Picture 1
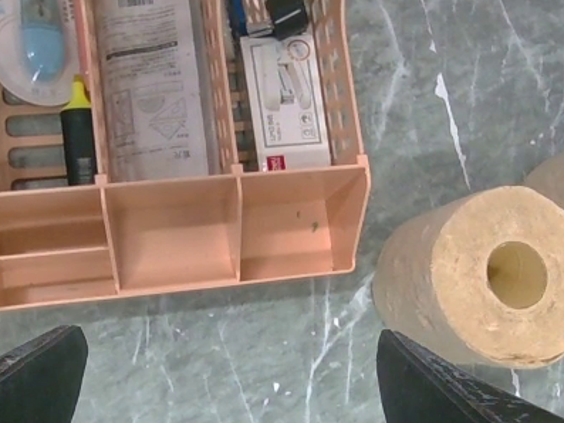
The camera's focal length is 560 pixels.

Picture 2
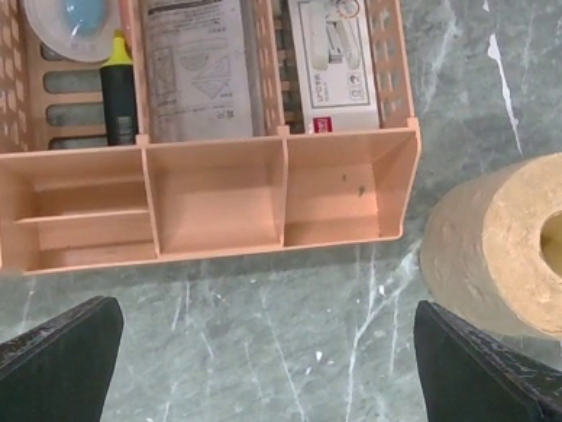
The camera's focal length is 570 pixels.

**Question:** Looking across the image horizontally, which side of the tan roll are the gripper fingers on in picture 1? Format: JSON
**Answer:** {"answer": "left"}

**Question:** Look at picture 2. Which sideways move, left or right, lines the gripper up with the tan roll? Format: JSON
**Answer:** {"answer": "right"}

